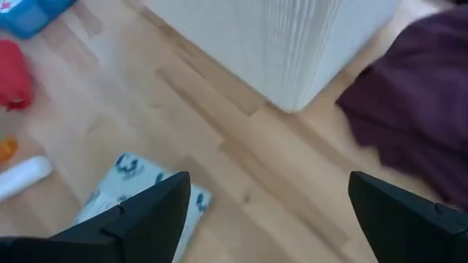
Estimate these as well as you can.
* **the maroon cloth @ <423, 103> left/right of gripper:** Right
* **jaw tips to the maroon cloth @ <423, 103> forward along the gripper's pointing direction:** 17.5 centimetres
